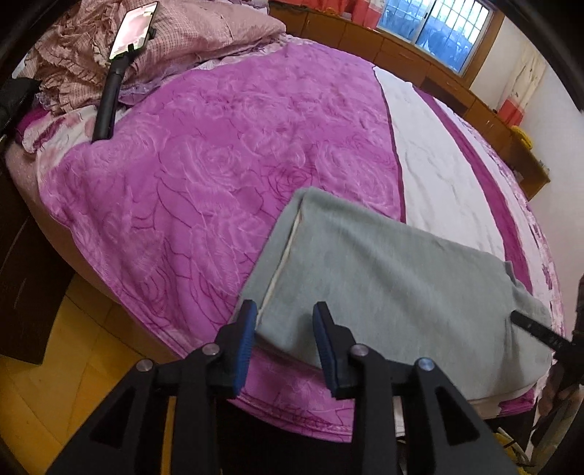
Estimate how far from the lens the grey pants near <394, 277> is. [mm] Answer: Roughly 160 mm from the viewpoint.
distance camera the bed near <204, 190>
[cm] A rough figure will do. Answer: Close to 16 cm.
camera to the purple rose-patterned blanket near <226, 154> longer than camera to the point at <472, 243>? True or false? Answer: False
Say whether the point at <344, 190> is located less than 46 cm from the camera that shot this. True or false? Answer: True
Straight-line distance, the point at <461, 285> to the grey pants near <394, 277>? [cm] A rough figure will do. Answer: About 10 cm, straight-line.
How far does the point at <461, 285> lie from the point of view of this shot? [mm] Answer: Estimated at 178 mm.
